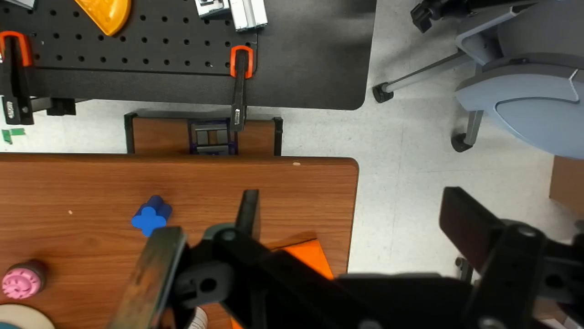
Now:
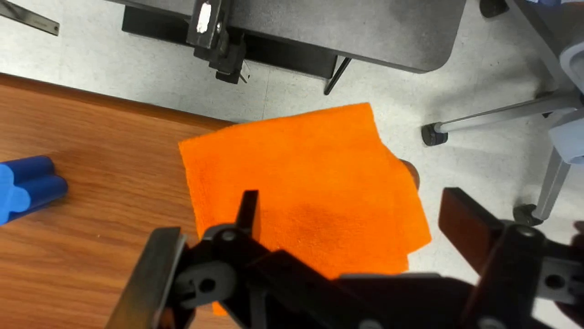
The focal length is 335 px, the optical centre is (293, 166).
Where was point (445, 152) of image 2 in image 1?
[394, 104]
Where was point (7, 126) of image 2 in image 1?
[133, 183]
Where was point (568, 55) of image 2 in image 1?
[460, 38]
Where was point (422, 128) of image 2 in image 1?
[373, 88]
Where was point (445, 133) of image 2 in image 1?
[391, 92]
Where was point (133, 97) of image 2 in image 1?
[127, 105]
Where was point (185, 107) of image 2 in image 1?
[174, 106]
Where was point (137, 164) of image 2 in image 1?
[208, 189]
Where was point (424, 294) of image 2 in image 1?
on the gripper
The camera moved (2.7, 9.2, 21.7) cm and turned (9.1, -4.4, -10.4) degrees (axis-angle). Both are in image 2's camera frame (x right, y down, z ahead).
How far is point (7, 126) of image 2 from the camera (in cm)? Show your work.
Same point in image 1: (133, 183)
Lens distortion: small
With the camera's turn undone = (133, 183) rotated by (-9.1, 4.4, 10.4) degrees = (156, 209)
Shift in x = 156 - 7 = 149 px
Pixels from centre = 156 - 293 = -137 px
Depth = (focal length · move right - pixels from centre · move ahead) / shift = (335 · 2.7 - (-137) · 21.7) / 149 = (904.5 - (-2972.9)) / 149 = 3877.4 / 149 = 26.0 cm
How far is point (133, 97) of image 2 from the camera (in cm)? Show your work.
Same point in image 1: (127, 105)
Lens distortion: small
With the camera's turn undone = (127, 105) rotated by (-9.1, 4.4, 10.4) degrees = (169, 135)
Shift in y = 135 - 97 = 38 px
Pixels from centre = 135 - 166 = -31 px
Depth = (focal length · move down - pixels from centre · move ahead) / shift = (335 · 9.2 - (-31) · 21.7) / 38 = (3082 - (-672.7)) / 38 = 3754.7 / 38 = 98.8 cm
